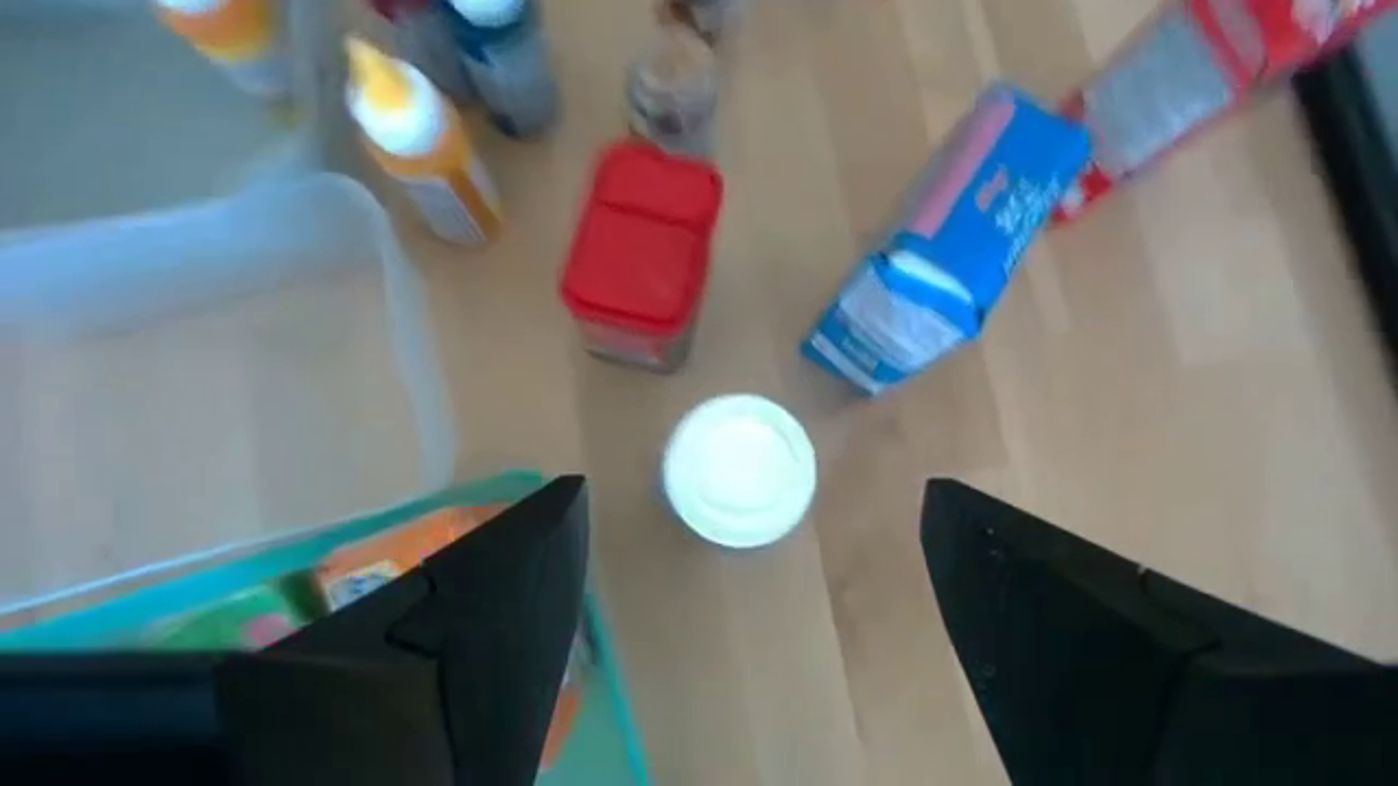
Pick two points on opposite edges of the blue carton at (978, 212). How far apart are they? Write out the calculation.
Real size ≈ 11.9 cm
Edge pixels: (858, 385), (1048, 113)
Apparent size = √((1048 − 858)² + (385 − 113)²) = 332 px
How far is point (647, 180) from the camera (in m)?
0.25
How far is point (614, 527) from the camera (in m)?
0.31
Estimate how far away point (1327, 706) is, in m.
0.05
